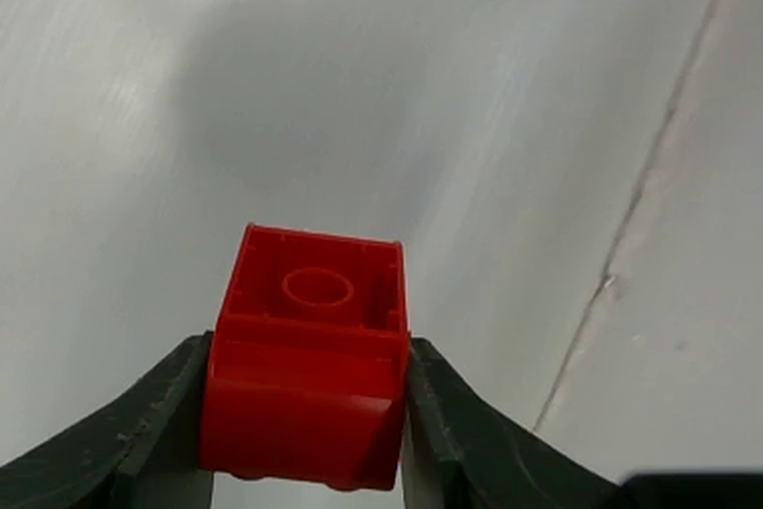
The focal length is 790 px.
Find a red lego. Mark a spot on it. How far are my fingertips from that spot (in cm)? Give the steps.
Where the fingertips would meet: at (307, 356), depth ≈ 14.9 cm
Red lego: at (310, 346), depth ≈ 13.2 cm
Forward = object depth - fingertip depth = 13.2 - 14.9 = -1.7 cm
Right of the fingertips ≈ 0.1 cm
Down from the fingertips ≈ -0.4 cm
Total distance = √(forward² + right² + down²) = √((-1.7)² + 0.1² + (-0.4)²) = 1.7 cm
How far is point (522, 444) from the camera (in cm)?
9.1
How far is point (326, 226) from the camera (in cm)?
37.7
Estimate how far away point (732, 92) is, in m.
0.424
